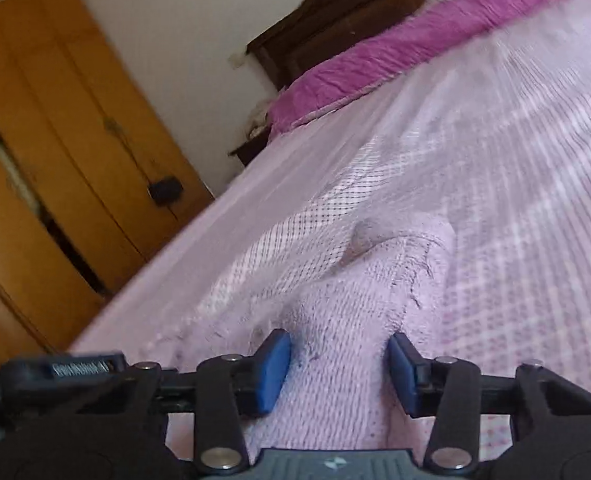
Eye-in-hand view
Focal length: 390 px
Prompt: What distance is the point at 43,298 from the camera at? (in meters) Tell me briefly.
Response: In camera coordinates, the point at 43,298 has a depth of 1.828 m.

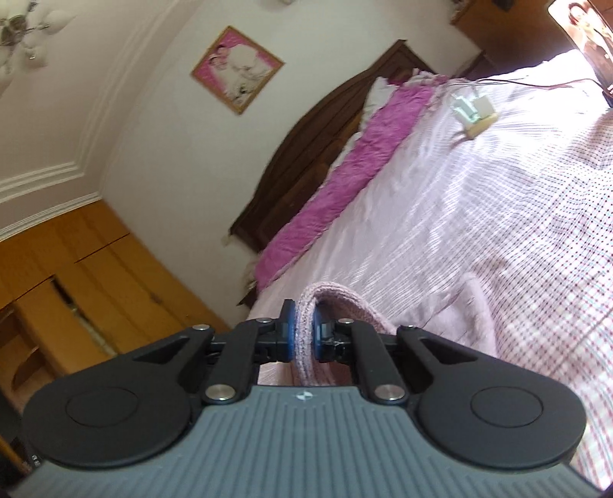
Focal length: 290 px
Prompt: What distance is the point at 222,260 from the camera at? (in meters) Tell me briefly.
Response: In camera coordinates, the point at 222,260 has a depth of 2.753 m.

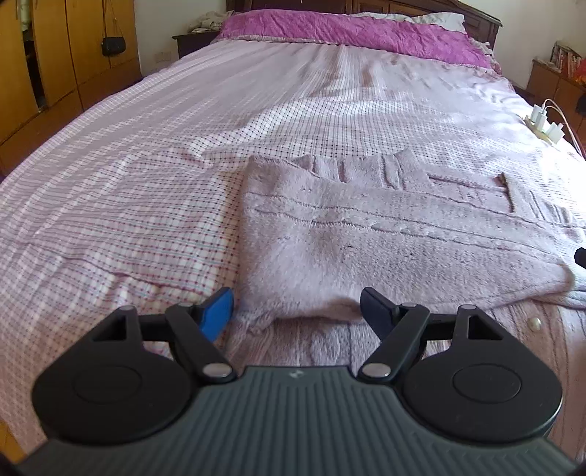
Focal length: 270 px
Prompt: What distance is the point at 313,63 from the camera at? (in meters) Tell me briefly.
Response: In camera coordinates, the point at 313,63 has a depth of 0.753 m.

